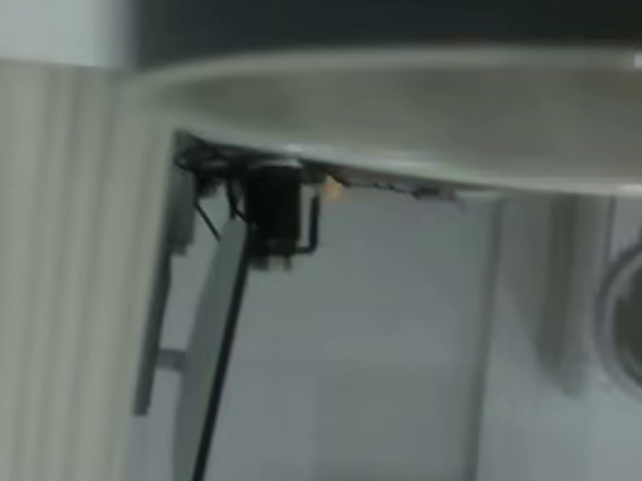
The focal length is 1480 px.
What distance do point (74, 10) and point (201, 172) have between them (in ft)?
5.16

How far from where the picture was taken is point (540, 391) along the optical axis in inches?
130.55

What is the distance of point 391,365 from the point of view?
3.31 m

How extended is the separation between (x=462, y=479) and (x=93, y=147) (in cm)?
261.3

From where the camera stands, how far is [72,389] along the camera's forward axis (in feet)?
2.65

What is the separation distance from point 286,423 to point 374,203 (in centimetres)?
52.4

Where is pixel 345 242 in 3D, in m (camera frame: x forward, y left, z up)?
(3.304, -0.054, -0.006)

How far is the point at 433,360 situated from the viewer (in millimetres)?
3315

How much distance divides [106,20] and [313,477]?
2778 millimetres

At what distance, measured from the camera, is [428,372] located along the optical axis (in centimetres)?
331.3

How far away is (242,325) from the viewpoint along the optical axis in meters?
3.30

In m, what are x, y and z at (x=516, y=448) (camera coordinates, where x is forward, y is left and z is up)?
(3.308, -0.425, -0.456)

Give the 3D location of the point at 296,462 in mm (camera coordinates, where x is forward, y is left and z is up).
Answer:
(3300, 53, -495)

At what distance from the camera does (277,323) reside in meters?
3.30

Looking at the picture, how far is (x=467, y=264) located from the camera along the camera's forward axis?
10.893 feet

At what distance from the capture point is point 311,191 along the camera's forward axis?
7.878 ft
